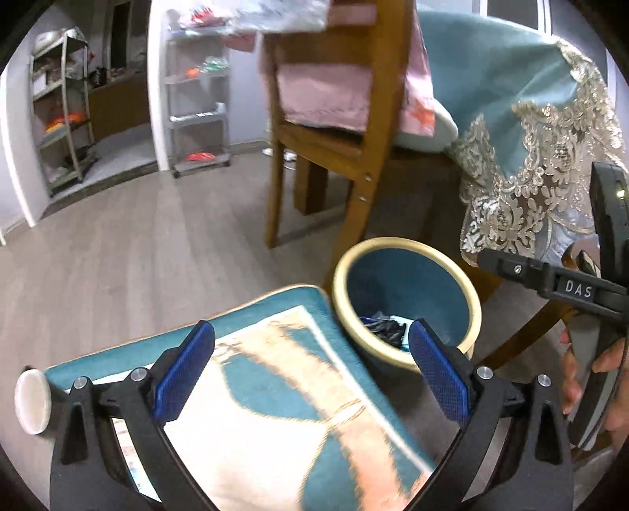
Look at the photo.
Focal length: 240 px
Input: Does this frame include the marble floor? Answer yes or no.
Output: No
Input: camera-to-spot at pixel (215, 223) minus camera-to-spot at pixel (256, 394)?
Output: ~626 mm
